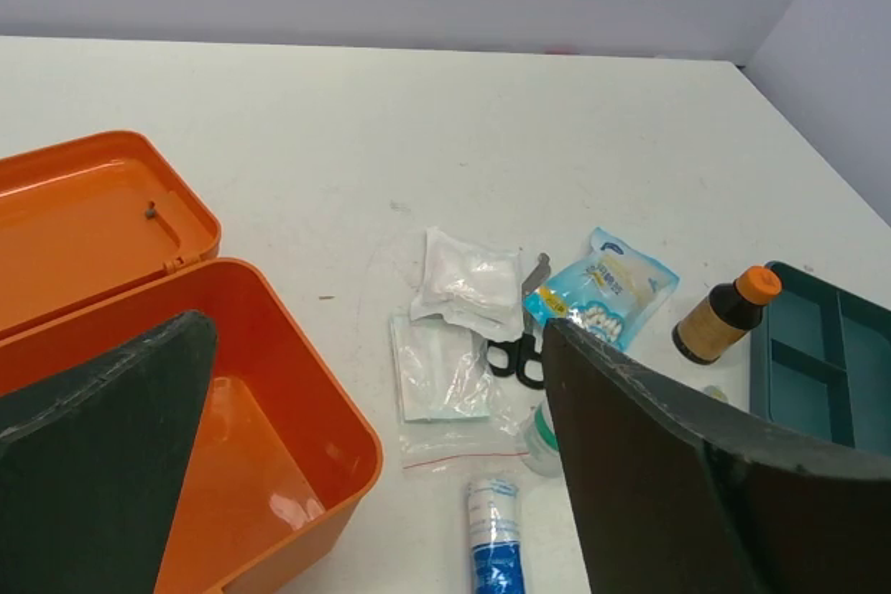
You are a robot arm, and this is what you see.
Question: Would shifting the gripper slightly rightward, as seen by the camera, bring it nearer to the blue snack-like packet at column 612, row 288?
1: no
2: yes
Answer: 2: yes

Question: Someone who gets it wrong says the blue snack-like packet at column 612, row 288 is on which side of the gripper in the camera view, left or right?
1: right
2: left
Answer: 2: left

